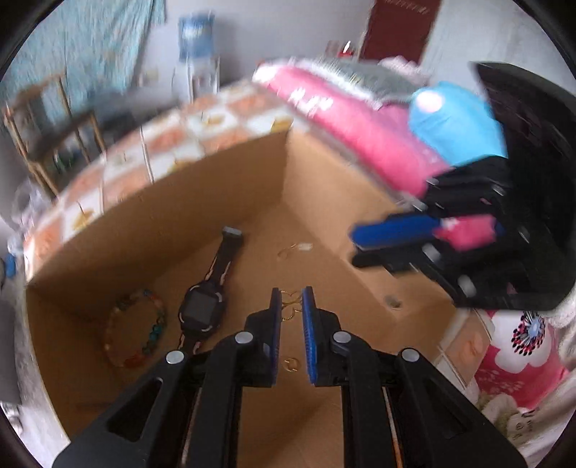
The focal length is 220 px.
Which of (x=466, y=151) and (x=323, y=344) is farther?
(x=466, y=151)

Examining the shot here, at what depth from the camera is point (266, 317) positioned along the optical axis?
0.305ft

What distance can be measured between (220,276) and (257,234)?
6.8 cm

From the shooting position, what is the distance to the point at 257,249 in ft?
0.810

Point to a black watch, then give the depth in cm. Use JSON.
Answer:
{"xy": [203, 311], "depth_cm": 19.1}

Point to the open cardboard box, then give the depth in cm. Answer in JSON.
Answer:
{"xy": [202, 202], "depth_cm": 18.3}

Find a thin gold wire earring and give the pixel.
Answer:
(290, 306)

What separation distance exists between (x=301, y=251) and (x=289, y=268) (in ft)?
0.084

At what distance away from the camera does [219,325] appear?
195mm

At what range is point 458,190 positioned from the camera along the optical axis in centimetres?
11.6

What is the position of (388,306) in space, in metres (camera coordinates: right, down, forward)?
(0.115, 0.074, 0.227)

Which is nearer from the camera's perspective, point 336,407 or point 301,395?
point 336,407

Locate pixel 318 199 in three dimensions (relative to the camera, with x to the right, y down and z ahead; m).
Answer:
(0.032, -0.045, 0.231)

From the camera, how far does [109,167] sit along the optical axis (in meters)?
0.301

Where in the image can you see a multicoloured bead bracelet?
[135,333]

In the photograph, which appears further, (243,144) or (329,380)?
(243,144)

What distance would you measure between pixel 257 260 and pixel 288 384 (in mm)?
135

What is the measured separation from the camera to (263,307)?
0.707 feet

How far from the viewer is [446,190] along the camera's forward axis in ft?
0.405

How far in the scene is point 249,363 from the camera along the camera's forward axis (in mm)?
69

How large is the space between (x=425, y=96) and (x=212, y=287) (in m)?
0.551
